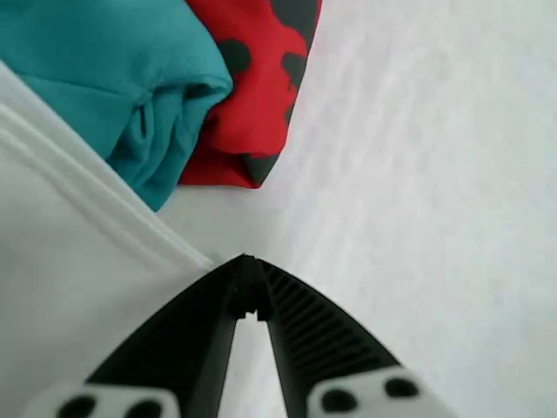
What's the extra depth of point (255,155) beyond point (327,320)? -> 0.025m
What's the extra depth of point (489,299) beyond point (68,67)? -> 0.093m
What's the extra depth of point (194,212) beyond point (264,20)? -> 0.036m
